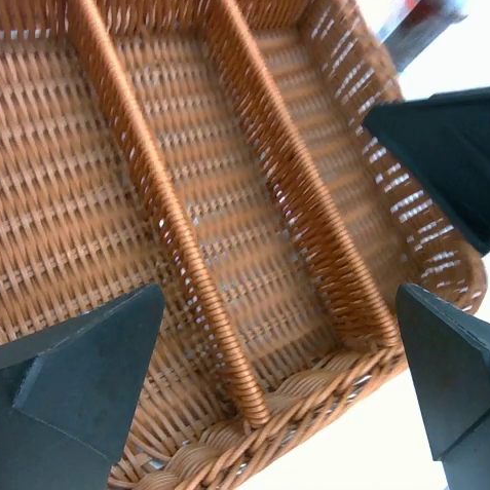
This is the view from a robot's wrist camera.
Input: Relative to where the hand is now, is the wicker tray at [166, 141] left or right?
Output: Left.
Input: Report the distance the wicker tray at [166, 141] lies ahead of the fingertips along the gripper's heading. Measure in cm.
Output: Approximately 13.7 centimetres.
